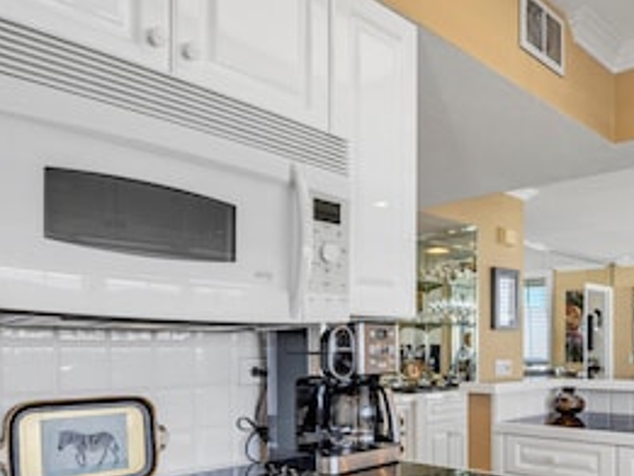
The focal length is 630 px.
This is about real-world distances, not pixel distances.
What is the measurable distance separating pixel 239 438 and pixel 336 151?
0.80 meters

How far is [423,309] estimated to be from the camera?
5217 mm

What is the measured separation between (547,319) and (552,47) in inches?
309

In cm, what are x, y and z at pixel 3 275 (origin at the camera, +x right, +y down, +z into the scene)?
(-47, 7, 106)

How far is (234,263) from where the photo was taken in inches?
52.8

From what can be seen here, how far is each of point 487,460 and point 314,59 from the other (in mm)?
3285

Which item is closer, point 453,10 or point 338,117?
point 338,117

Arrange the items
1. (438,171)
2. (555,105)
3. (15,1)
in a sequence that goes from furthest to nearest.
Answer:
(438,171), (555,105), (15,1)

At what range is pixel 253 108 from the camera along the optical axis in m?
1.41

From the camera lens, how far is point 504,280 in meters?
4.76

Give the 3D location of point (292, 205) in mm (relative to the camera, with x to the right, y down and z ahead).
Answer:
(-38, -58, 1438)

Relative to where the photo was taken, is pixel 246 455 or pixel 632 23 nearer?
pixel 246 455

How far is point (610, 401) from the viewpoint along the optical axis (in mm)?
2698

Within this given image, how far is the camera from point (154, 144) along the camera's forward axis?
125 centimetres

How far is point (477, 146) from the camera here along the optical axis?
9.08 ft

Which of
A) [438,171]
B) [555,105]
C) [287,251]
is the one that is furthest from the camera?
[438,171]

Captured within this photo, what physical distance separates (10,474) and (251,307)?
60cm

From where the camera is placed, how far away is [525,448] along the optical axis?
238 cm

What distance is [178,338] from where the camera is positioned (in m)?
1.66

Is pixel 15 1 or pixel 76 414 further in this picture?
pixel 76 414

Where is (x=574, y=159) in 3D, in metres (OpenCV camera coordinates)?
(1.24, -0.36, 2.92)

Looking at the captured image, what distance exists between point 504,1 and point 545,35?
244 mm

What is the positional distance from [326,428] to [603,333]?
27.4ft
